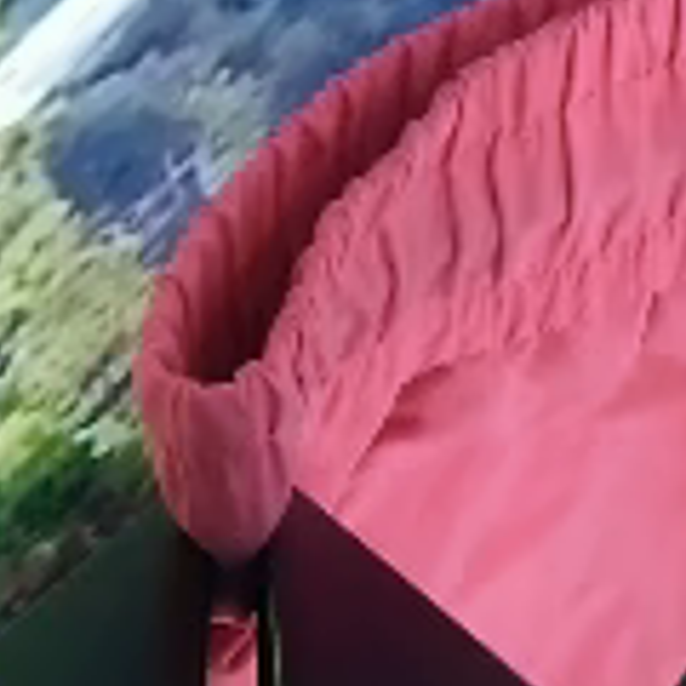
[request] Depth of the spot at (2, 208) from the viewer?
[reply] Approx. 187mm
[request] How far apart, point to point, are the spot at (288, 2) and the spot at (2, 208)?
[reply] Approx. 60mm
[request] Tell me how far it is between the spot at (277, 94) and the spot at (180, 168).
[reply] Approx. 23mm
